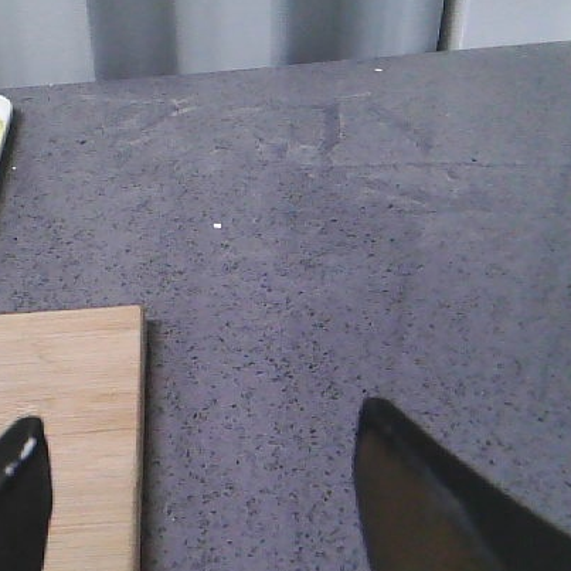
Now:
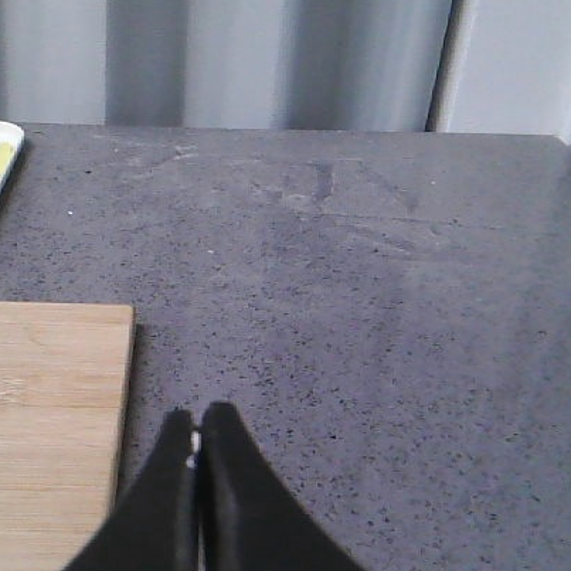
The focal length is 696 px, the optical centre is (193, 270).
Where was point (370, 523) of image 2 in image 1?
hidden
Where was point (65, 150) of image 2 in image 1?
[57, 118]
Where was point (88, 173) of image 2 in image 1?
[83, 144]
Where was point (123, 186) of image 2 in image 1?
[121, 155]
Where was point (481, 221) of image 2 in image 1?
[501, 157]
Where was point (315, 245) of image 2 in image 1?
[326, 206]
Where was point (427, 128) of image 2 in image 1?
[439, 45]
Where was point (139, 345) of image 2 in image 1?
[152, 345]
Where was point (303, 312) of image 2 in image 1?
[319, 288]
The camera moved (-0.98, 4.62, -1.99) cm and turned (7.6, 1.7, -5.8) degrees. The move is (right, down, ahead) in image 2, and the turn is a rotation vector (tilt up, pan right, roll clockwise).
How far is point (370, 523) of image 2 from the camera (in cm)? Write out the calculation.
In image 1: hidden, so can't triangulate
Estimated depth ≈ 29.5 cm
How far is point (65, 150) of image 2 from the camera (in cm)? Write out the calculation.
In image 1: (57, 118)
Lens distortion: small
Without the rotation = (57, 118) rotated by (-7.6, -1.7, 5.8) degrees = (50, 198)
Disparity in y = 198 - 150 = 48 px
Pixels from centre = 198 - 270 = -72 px
Depth = (focal length * move down - pixels from centre * move ahead) / disparity = (696 * 4.62 - (-72) * (-1.99)) / 48 = (3215.52 - 143.28) / 48 = 3072.24 / 48 = 64.0 cm
